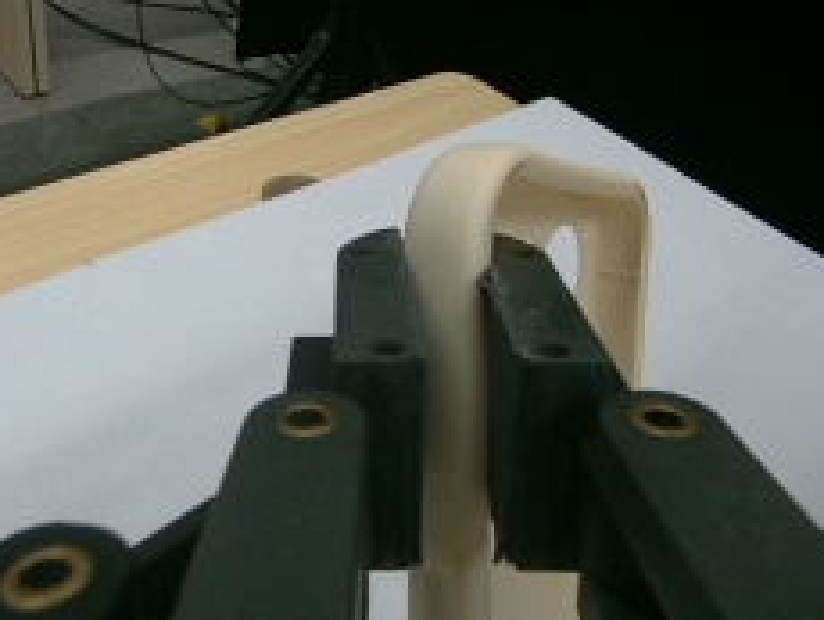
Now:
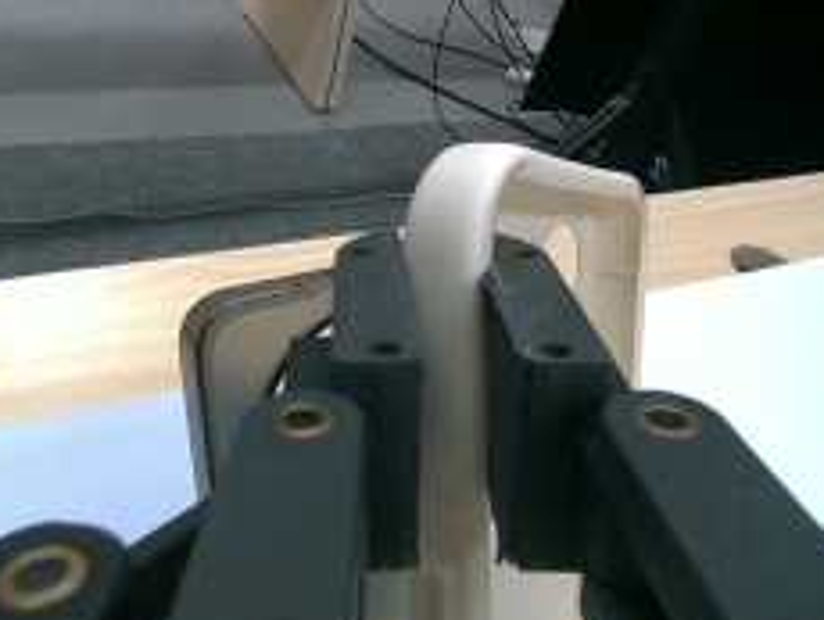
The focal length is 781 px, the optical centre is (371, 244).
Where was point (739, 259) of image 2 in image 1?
[271, 188]
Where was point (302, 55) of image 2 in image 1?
out of view
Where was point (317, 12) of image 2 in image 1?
out of view
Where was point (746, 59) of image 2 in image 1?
out of view
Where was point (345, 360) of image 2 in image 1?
on the gripper
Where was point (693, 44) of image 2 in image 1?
out of view
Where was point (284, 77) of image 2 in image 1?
out of view
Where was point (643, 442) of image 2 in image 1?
on the gripper
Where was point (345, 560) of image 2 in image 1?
on the gripper
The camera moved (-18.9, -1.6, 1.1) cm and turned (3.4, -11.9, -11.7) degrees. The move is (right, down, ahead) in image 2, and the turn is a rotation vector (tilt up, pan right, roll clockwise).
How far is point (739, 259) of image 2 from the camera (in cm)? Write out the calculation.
Match in image 1: (271, 188)
Lens distortion: small
With the camera's turn undone = (271, 188) rotated by (-3.4, 11.9, 11.7) degrees = (441, 232)
Disparity in x = 441 - 739 = -298 px
Pixels from centre = 441 - 371 = 70 px
Depth = (focal length * move right - pixels from centre * move ahead) / disparity = (781 * (-18.9) - 70 * 1.1) / (-298) = (-14760.9 - 77) / (-298) = -14837.9 / (-298) = 49.8 cm
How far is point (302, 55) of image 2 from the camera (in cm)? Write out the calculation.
Match in image 1: out of view, so can't triangulate
Depth by eye: about 182.7 cm
